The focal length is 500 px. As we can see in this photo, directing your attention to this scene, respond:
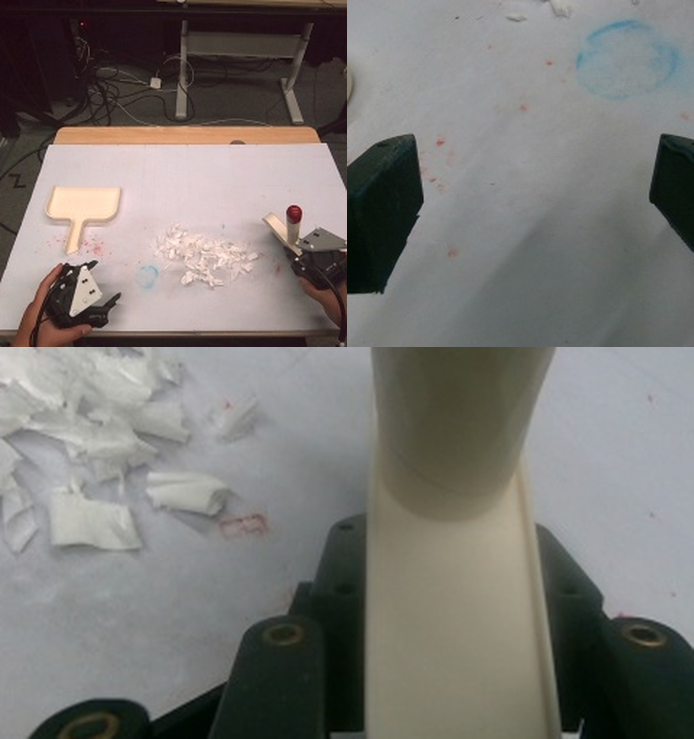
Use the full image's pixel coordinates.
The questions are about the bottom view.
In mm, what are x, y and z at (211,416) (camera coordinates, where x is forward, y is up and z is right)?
(173, 43, -45)

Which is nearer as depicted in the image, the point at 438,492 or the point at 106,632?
the point at 438,492

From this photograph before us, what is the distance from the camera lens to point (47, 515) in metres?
0.15

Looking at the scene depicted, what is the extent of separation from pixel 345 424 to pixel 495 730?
13.8 centimetres

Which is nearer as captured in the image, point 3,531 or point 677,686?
point 677,686

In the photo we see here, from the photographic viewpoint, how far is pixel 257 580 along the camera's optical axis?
0.499ft

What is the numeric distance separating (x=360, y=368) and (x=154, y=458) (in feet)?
0.28

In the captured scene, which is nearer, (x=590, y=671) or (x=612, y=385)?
(x=590, y=671)

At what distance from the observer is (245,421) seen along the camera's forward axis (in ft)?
0.57

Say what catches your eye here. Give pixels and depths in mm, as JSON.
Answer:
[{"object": "handle", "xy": [462, 646], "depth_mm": 75}]

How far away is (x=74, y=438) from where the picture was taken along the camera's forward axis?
0.16 meters

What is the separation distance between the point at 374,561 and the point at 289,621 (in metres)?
0.02

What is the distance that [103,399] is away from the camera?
0.17 m

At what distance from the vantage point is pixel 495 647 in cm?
7.4

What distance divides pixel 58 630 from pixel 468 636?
0.11 meters

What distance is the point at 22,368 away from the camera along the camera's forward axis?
16.5 cm

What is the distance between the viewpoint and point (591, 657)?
0.231 ft

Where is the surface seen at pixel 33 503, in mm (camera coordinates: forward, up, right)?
(148, 11, -87)
